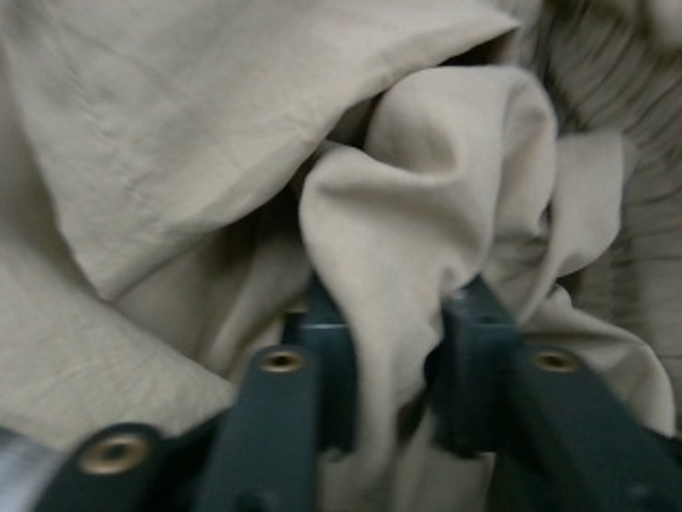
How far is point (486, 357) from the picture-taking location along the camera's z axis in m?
0.073

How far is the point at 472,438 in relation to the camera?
7.3 centimetres

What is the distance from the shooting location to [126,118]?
8.1cm

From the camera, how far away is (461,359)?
0.074m

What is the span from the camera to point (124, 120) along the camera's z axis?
81 mm

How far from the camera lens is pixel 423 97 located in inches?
3.28

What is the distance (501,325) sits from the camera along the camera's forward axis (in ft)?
0.236

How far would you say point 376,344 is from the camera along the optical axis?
7.8cm
